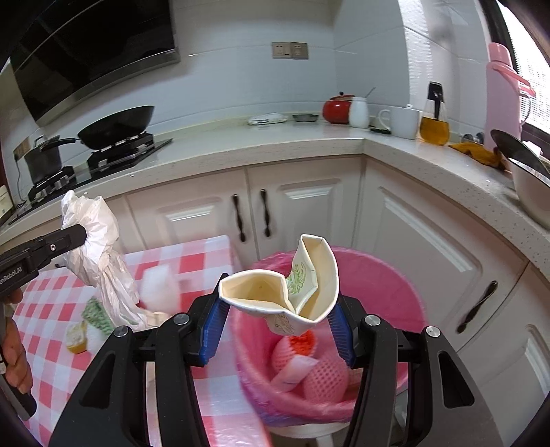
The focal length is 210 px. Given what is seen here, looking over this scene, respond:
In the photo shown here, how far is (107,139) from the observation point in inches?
18.51

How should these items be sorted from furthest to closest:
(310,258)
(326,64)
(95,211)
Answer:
(326,64)
(95,211)
(310,258)

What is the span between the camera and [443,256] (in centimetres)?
29.1

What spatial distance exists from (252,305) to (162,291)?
0.26 meters

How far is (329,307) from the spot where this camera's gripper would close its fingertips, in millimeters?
48

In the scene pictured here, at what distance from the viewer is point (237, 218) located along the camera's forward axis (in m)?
0.48

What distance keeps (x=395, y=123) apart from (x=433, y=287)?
42.6 cm

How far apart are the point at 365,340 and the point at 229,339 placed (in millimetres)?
257

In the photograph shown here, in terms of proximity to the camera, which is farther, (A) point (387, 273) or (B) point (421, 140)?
(B) point (421, 140)

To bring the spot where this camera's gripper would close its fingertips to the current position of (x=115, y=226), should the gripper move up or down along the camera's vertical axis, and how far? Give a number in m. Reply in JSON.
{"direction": "up", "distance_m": 0.037}

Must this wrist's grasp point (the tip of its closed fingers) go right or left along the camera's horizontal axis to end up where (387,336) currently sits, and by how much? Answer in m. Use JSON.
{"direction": "right", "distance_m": 0.039}

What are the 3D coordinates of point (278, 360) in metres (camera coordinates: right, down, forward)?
(0.004, 0.227, 0.312)

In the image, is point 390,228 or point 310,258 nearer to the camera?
point 310,258

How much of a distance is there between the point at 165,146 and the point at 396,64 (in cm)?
83.8

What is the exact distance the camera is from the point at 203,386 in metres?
0.20

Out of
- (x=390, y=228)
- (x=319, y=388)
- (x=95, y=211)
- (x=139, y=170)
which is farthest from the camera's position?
(x=390, y=228)

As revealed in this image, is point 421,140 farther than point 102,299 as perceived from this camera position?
Yes

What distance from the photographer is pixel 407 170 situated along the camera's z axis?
32.0cm

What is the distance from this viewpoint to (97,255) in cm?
12.8

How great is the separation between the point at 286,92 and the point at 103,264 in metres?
0.99

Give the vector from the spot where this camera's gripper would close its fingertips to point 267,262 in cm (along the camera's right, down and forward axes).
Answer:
(-1.3, 1.2, 15.9)

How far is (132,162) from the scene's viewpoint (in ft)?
1.47

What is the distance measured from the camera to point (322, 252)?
0.11 m

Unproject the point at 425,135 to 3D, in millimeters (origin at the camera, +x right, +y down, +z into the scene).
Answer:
(414, -253, 439)

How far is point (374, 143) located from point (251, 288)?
1.412 ft

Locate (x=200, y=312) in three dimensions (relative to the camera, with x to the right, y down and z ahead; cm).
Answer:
(-3.2, 3.6, 8.2)

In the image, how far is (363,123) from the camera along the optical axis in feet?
1.99
